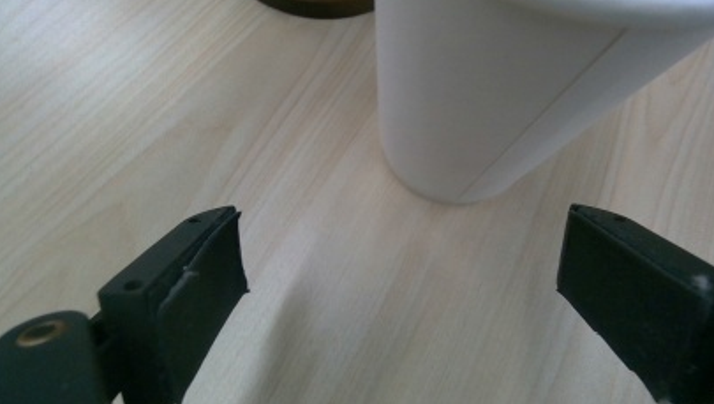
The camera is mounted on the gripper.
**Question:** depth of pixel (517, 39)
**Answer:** 6.9 centimeters.

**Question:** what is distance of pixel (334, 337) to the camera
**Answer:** 13.8 centimeters.

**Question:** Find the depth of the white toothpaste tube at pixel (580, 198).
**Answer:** Not in view.

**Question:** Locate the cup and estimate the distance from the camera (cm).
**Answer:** (519, 85), 8.0 centimeters

